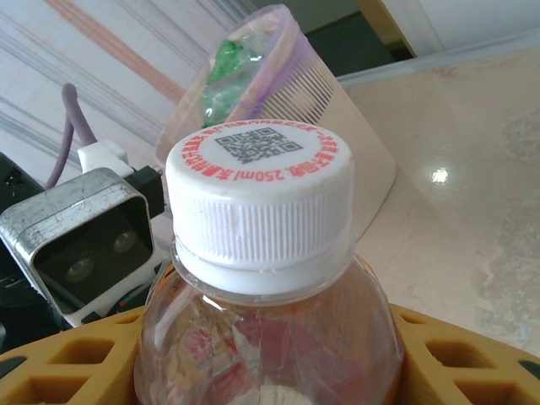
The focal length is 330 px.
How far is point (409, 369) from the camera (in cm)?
6.8
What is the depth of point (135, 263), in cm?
14.6
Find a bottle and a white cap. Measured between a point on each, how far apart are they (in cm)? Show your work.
Bottle: at (267, 314), depth: about 6.0 cm
White cap: at (261, 187), depth: about 5.6 cm
Difference across the image: about 2.3 cm
Depth difference = 6.0 - 5.6 = 0.4 cm
Distance = sqrt(difference across the image^2 + depth difference^2) = sqrt(2.3^2 + 0.4^2) = 2.3 cm
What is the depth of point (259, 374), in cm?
5.7
